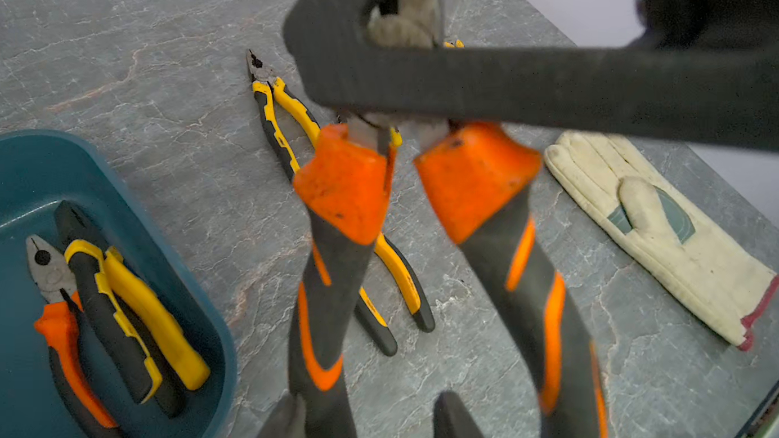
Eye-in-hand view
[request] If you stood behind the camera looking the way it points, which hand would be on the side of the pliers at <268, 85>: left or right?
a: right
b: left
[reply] b
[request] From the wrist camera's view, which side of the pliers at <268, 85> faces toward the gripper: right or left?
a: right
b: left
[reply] a
